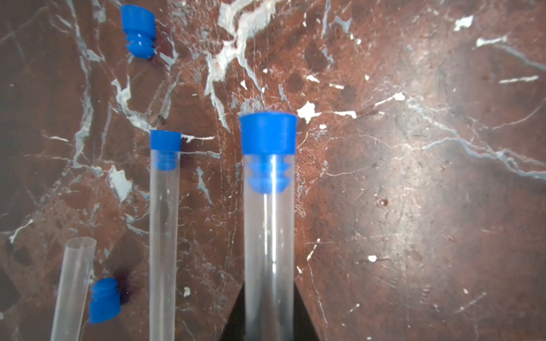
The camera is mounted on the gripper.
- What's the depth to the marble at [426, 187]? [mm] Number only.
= 107
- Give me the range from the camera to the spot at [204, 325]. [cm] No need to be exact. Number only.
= 13
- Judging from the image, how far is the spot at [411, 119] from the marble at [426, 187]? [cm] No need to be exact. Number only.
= 3
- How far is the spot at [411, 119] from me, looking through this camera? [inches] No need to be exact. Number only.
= 4
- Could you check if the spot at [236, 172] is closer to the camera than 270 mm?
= Yes.
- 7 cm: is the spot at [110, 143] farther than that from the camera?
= Yes.
